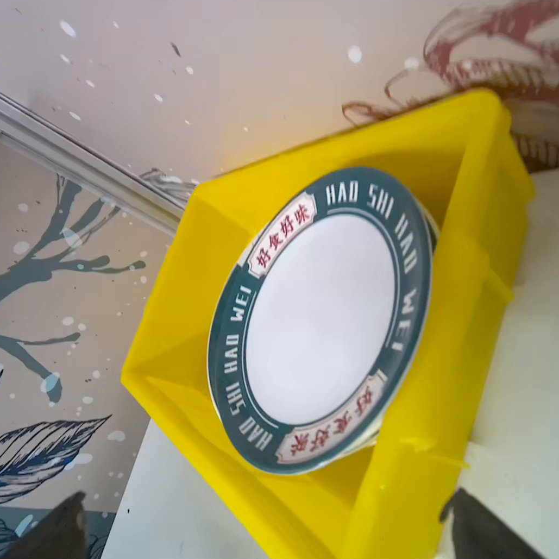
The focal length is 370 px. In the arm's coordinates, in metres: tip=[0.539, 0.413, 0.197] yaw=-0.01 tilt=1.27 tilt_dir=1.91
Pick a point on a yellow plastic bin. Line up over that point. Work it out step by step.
Yellow plastic bin: pixel (364, 556)
Spot straight below the gripper: (514, 553)
Gap right in the image ≈ -0.028 m
Gap up in the image ≈ -0.003 m
Image right, in the arm's axes = (cos(yaw), sin(yaw)) = (cos(-0.01), sin(-0.01)) = (1.000, -0.010)
Image up, in the arm's axes = (-sin(yaw), cos(yaw)) = (0.010, 1.000)
Move = gap right · image right + gap up · image up = -0.028 · (1.000, -0.010) + (-0.003) · (0.010, 1.000) = (-0.028, -0.003) m
Target = tip + move = (0.539, 0.413) + (-0.028, -0.003) = (0.511, 0.410) m
Length of the move = √((-0.028)² + (-0.003)²) = 0.028 m
Lined up before moving (within 0.02 m)? 0.028 ≥ 0.02, so no
